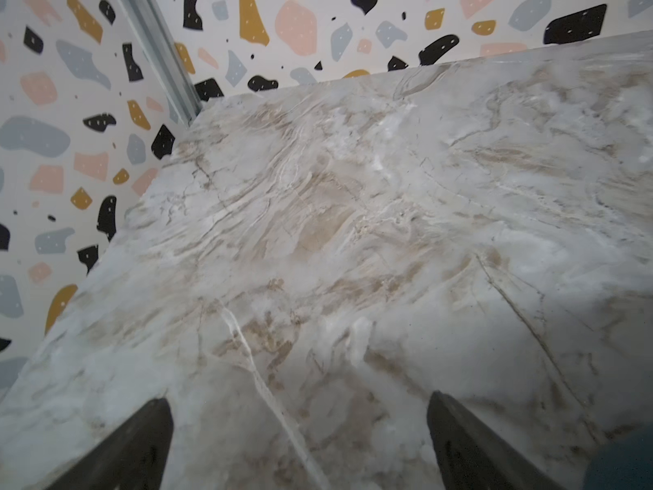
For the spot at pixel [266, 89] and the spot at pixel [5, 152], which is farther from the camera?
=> The spot at pixel [266, 89]
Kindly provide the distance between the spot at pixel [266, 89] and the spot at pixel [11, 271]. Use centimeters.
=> 37.0 centimeters
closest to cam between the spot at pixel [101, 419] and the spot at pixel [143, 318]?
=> The spot at pixel [101, 419]
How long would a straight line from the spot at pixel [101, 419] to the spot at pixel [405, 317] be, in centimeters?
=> 19.8 centimeters
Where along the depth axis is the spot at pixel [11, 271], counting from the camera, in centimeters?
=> 22.0 centimeters
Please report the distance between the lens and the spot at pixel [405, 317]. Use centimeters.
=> 17.2 centimeters
